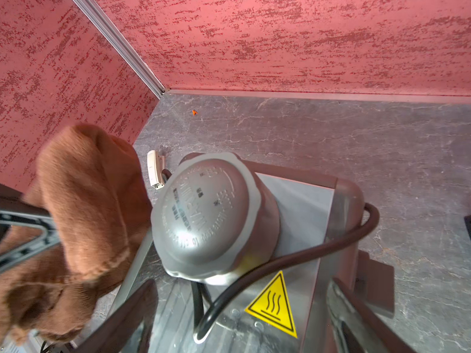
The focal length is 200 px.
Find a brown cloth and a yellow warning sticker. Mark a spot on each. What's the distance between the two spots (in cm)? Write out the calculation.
Brown cloth: at (88, 187), depth ≈ 13.3 cm
Yellow warning sticker: at (269, 307), depth ≈ 12.3 cm
Gap in the image plane ≈ 13.5 cm
Depth gap = 13.3 - 12.3 = 1.0 cm
Straight-line distance = √(gap in the image plane² + depth gap²) = √(13.5² + 1.0²) = 13.5 cm
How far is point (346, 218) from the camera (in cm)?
13.0
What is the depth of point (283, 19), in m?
0.410
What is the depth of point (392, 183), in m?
0.374
